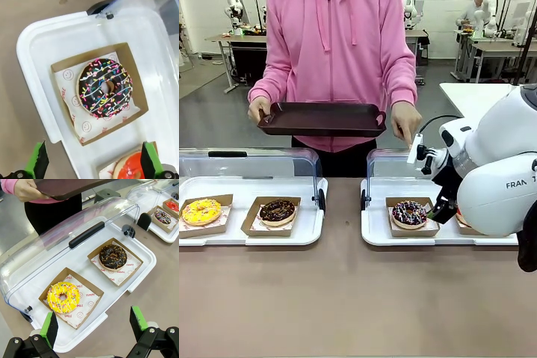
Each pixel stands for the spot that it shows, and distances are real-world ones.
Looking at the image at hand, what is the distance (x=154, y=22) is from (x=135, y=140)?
10.33 inches

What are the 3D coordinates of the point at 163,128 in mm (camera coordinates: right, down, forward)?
(167, 86, 358)

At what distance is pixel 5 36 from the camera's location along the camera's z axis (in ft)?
0.810

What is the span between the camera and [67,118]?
0.872 ft

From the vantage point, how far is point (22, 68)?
0.231 metres

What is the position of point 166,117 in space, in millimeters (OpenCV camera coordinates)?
(173, 61, 361)

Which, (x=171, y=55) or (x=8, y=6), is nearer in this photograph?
(x=8, y=6)

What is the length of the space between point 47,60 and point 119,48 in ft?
0.413

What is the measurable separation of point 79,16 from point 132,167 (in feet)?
0.902

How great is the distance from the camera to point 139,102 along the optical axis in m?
0.311

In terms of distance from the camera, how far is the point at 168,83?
36.9 centimetres

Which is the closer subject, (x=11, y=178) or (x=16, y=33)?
(x=11, y=178)

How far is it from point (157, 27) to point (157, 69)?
0.098 m

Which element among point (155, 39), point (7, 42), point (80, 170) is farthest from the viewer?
point (155, 39)

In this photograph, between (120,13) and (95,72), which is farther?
(120,13)

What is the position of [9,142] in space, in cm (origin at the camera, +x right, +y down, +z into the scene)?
(-12.6, 8.1, 24.2)

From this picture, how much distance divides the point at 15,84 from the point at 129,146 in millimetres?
234

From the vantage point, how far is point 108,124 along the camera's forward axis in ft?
0.946

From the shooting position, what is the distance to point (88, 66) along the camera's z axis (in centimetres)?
26.2

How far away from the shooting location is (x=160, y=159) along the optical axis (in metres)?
0.352

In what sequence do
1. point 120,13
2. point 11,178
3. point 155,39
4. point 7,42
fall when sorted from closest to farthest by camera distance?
1. point 11,178
2. point 7,42
3. point 120,13
4. point 155,39

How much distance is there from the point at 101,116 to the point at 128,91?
6.0cm

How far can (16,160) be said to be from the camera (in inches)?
9.63
